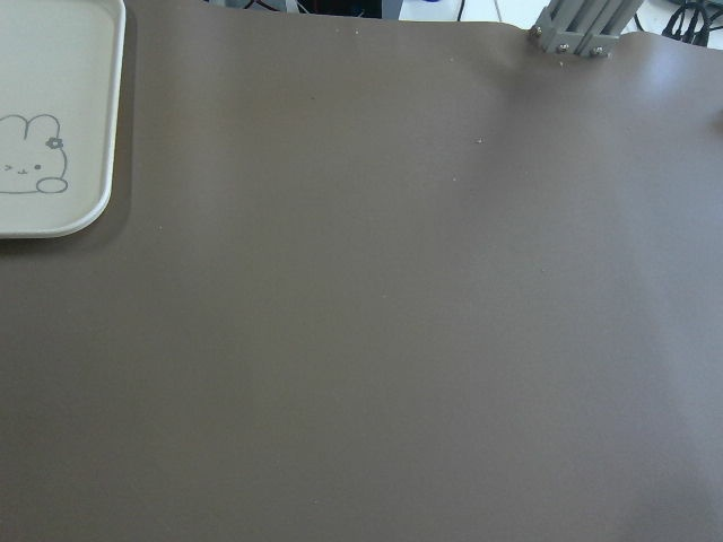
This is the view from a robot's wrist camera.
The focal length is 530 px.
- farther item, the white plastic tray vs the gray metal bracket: the gray metal bracket
